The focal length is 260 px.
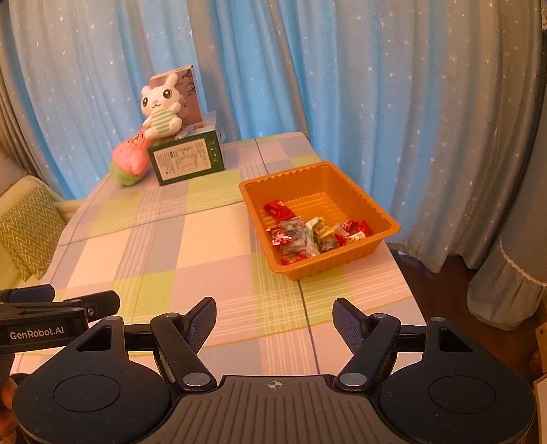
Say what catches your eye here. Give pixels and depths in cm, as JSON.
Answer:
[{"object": "checked tabletop", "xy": [190, 249], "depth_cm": 51.9}, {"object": "plush rabbit", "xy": [159, 112], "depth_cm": 66.1}, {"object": "orange tray", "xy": [354, 192], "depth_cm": 49.8}, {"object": "green box", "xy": [186, 160], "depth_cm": 71.9}]

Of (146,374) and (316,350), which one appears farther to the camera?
(316,350)

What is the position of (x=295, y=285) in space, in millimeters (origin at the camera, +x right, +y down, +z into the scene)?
(35, 101, 418)

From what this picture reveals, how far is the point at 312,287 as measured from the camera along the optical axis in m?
0.410

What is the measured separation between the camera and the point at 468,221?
1118 mm

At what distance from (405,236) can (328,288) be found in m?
1.086

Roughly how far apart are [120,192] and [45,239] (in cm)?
79.0

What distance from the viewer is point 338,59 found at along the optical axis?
815 millimetres

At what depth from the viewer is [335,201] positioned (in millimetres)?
570

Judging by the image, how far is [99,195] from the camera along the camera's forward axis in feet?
2.582

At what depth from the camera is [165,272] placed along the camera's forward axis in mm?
475

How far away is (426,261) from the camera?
4.181 feet

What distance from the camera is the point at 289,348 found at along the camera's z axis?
13.15 inches

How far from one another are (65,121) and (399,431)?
63.73 inches

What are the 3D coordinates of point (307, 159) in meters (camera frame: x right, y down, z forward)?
(0.096, -0.179, 0.754)

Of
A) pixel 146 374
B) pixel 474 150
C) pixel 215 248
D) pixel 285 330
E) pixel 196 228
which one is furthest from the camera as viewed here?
pixel 474 150

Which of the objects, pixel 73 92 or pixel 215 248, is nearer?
pixel 215 248

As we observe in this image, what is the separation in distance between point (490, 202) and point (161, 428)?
4.731 ft
